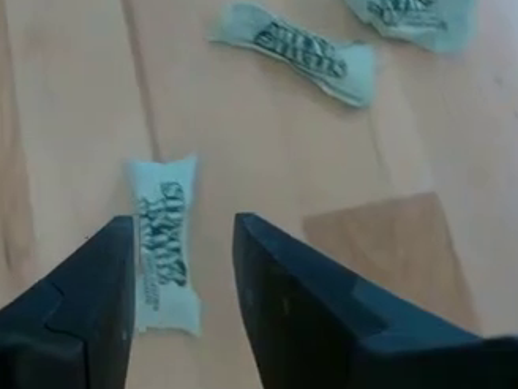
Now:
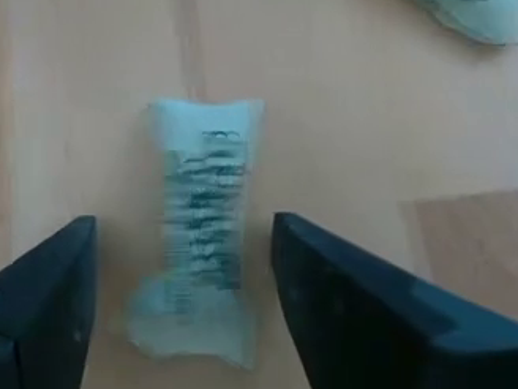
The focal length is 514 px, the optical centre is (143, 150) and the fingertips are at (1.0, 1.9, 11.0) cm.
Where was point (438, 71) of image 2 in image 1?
[321, 126]
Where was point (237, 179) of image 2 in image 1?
[180, 215]
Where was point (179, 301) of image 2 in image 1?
[153, 294]
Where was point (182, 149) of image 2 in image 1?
[146, 195]
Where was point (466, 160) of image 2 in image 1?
[340, 186]
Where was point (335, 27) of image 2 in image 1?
[251, 99]
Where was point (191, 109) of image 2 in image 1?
[151, 167]
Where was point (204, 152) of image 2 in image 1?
[160, 197]
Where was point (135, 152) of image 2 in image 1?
[116, 199]
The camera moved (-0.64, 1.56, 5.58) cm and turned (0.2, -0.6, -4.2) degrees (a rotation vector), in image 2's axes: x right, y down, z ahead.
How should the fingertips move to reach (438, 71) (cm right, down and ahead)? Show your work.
Same point in image 1: (321, 126)
Lens distortion: small
Corrected for the turn = (321, 126) rotated by (-0.2, 0.6, 4.2) degrees = (328, 141)
Disparity in x = 328 - 438 = -110 px
Pixels from centre = 328 - 143 = 185 px
Depth = (focal length × move right - pixels from centre × move ahead) / disparity = (514 × (-0.64) - 185 × 5.58) / (-110) = (-328.96 - 1032.3) / (-110) = -1361.26 / (-110) = 12.4 cm
Right of the camera = (x - centre x) × depth / focal length = (438 - 143) × 12.4 / 514 = 7.1 cm
Down from the camera = (y - centre y) × depth / focal length = (71 - 150) × 12.4 / 514 = -1.9 cm
From the fingertips = (right, down, depth) - fingertips = (7.1, -1.9, 12.4) - (1.0, 1.9, 11.0) = (6.1, -3.8, 1.4) cm
Between the fingers? no
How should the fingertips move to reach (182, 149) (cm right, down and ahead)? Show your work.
Same point in image 1: (146, 195)
Lens distortion: small
Corrected for the turn = (146, 195) rotated by (-0.2, 0.6, 4.2) degrees = (148, 197)
Disparity in y = 197 - 149 = 48 px
Pixels from centre = 197 - 150 = 47 px
Depth = (focal length × move down - pixels from centre × move ahead) / disparity = (514 × 1.56 - 47 × 5.58) / 48 = (801.84 - 262.26) / 48 = 539.58 / 48 = 11.2 cm
Right of the camera = (x - centre x) × depth / focal length = (182 - 143) × 11.2 / 514 = 0.8 cm
Down from the camera = (y - centre y) × depth / focal length = (149 - 150) × 11.2 / 514 = 0.0 cm
From the fingertips = (right, down, depth) - fingertips = (0.8, 0.0, 11.2) - (1.0, 1.9, 11.0) = (-0.2, -1.9, 0.2) cm
Between the fingers? maybe
